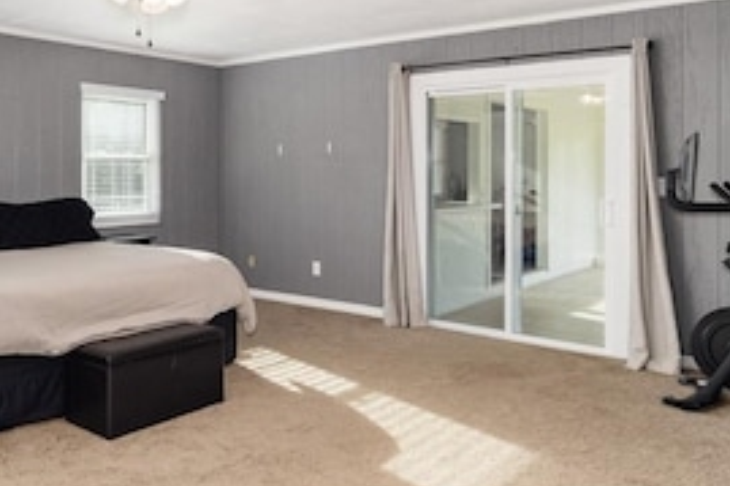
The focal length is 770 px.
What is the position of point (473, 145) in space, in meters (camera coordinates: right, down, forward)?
(0.82, -0.79, 6.26)

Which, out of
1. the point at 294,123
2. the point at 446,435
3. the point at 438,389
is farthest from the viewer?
the point at 294,123

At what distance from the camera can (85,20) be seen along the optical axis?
539 cm

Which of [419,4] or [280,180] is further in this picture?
[280,180]

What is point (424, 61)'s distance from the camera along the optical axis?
6.25m

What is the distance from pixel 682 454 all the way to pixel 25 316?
312 centimetres

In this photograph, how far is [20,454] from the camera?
11.1 ft

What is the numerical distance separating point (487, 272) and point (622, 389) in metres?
1.73

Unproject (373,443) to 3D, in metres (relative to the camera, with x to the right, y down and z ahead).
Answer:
(0.01, 0.93, 3.74)

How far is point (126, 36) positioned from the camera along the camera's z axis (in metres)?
6.10

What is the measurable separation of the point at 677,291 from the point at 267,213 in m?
3.64

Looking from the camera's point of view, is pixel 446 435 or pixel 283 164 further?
pixel 283 164

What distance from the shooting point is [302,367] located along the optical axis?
5043mm

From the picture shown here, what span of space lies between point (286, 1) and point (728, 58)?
2.82m

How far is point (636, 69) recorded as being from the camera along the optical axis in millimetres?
5254

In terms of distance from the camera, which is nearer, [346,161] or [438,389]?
[438,389]

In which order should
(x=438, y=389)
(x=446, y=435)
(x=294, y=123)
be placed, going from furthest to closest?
(x=294, y=123)
(x=438, y=389)
(x=446, y=435)

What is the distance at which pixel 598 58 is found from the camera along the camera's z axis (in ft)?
18.0

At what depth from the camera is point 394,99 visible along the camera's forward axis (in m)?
6.31

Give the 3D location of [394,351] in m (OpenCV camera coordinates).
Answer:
(0.17, 0.74, 5.56)

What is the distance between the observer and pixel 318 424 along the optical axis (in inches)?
156

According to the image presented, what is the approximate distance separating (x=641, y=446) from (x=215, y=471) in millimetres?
1991

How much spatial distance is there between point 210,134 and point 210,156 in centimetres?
22
